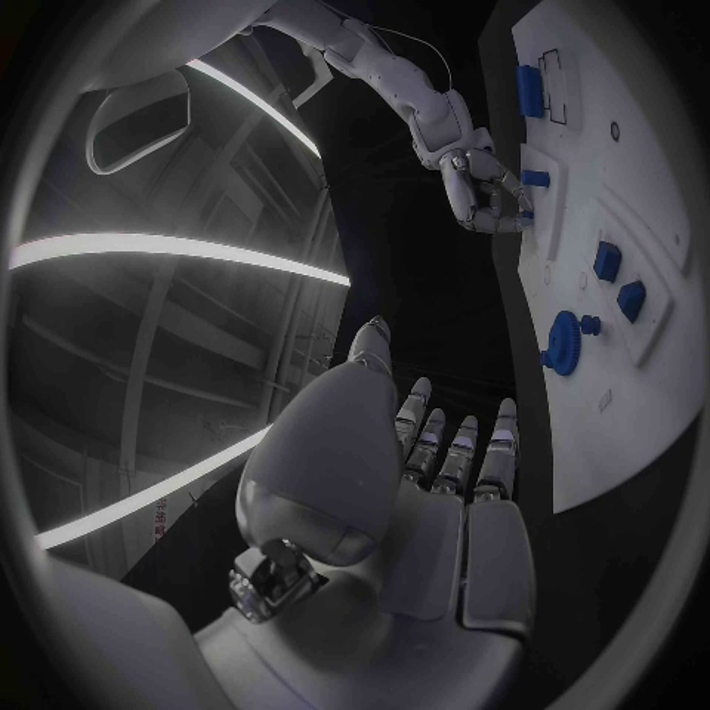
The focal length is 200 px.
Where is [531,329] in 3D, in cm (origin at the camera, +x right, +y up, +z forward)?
(30.1, 3.7, 26.7)

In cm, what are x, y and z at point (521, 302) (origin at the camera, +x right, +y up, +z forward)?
(33.0, 8.6, 31.8)

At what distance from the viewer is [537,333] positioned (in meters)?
0.239

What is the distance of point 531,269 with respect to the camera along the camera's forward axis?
250mm

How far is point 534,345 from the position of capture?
254mm

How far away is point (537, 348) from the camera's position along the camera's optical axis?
0.242 metres

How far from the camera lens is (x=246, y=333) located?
221.1 cm

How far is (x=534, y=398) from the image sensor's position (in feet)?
0.798

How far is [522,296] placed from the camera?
1.016ft

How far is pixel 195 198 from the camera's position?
1.681 meters

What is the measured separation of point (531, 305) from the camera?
0.260 metres
